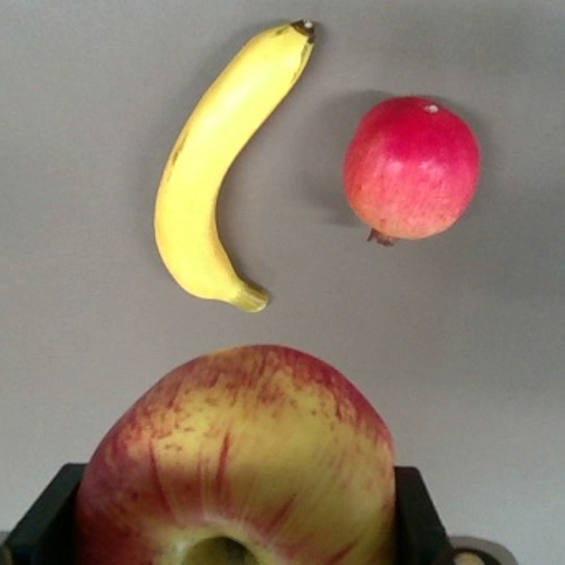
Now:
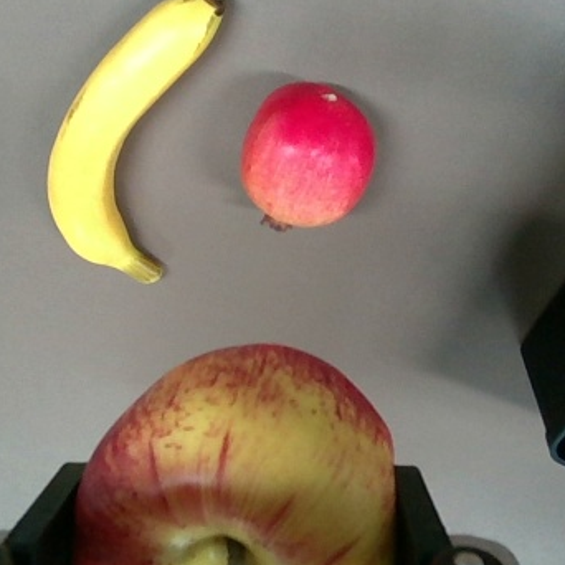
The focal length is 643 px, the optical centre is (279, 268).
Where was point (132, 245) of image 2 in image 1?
[237, 276]
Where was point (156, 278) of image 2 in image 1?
[262, 306]
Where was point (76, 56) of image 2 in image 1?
[170, 100]
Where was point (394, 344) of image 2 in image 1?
[502, 344]
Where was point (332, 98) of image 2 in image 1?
[434, 109]
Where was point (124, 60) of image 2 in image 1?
[224, 98]
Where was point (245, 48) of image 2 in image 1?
[334, 71]
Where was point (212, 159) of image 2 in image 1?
[308, 183]
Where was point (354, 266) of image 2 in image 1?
[457, 271]
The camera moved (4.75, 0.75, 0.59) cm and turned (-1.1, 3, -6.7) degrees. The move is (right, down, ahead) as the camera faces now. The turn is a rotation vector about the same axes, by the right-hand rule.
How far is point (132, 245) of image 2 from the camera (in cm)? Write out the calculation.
Same point in image 1: (237, 276)
Lens distortion: small
Without the rotation = (237, 276) rotated by (1.1, -3, 6.7) degrees = (203, 257)
Disparity in x = 203 − 132 = 71 px
Pixels from centre = 203 − 279 = -76 px
Depth = (focal length × move right − pixels from centre × move ahead) / disparity = (643 × 4.75 − (-76) × 0.59) / 71 = (3054.25 − (-44.84)) / 71 = 3099.09 / 71 = 43.6 cm
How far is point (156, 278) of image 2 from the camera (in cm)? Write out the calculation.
Same point in image 1: (262, 306)
Lens distortion: small
Without the rotation = (262, 306) rotated by (1.1, -3, 6.7) degrees = (225, 290)
Disparity in x = 225 − 156 = 69 px
Pixels from centre = 225 − 279 = -54 px
Depth = (focal length × move right − pixels from centre × move ahead) / disparity = (643 × 4.75 − (-54) × 0.59) / 69 = (3054.25 − (-31.86)) / 69 = 3086.11 / 69 = 44.7 cm
